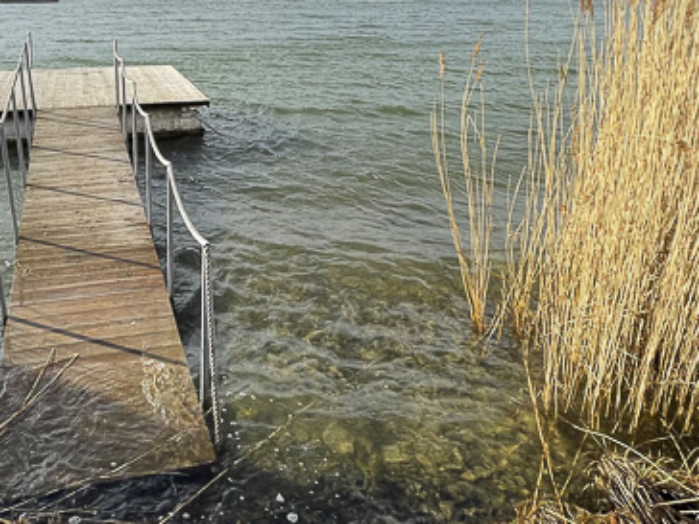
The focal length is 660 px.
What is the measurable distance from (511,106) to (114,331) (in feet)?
43.2

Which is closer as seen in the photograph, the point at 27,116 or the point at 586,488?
the point at 586,488

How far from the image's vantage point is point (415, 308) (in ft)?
19.2

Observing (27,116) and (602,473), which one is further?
(27,116)

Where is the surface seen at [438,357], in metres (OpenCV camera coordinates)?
(0.59, 0.67, 5.12)

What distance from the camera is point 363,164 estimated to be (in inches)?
402

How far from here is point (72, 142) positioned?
25.5 ft

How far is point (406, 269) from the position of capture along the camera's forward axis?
258 inches

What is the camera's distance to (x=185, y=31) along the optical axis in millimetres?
31829

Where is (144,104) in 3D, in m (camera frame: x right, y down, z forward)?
(-3.30, -2.53, 10.05)

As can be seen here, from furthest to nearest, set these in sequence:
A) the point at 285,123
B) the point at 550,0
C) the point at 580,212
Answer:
1. the point at 550,0
2. the point at 285,123
3. the point at 580,212

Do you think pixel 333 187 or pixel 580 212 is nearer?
pixel 580 212

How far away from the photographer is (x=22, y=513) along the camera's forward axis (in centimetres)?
310

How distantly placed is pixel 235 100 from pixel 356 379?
1070cm

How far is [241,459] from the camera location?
3767mm

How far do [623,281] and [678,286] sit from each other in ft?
0.94

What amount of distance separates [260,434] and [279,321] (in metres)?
1.50

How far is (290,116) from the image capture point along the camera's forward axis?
516 inches

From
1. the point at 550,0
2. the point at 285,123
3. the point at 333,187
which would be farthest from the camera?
the point at 550,0

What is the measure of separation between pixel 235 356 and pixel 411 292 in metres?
1.88

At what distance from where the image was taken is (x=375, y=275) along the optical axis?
6380mm

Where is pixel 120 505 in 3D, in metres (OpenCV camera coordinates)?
(-1.15, 1.20, 3.25)

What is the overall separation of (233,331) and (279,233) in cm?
222
